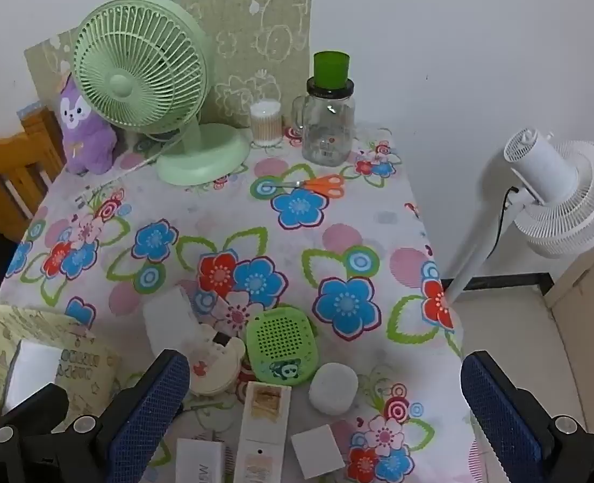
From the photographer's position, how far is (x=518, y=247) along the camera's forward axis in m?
0.994

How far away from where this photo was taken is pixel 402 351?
34.0 cm

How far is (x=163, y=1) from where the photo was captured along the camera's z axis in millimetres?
281

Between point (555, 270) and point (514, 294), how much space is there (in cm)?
22.0

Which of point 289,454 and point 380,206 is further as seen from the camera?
point 380,206

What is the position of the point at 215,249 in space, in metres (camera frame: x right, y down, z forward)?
(-0.110, 0.010, 0.440)

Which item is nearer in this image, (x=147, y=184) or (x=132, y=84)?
(x=132, y=84)

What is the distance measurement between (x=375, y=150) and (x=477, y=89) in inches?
10.78

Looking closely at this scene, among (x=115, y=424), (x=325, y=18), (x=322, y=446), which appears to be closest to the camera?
(x=115, y=424)

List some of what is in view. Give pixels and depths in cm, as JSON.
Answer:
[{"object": "small white square block", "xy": [318, 452], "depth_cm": 25.7}]

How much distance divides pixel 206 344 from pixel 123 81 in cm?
33.3

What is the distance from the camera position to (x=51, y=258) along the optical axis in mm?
440

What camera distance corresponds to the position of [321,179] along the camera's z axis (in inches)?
20.68

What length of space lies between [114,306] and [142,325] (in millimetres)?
57

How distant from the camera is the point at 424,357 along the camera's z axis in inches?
13.14

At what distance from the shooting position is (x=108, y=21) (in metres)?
0.278

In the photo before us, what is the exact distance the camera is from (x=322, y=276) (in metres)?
0.409

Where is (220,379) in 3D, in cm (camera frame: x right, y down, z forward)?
(-8.2, 14.3, 31.8)
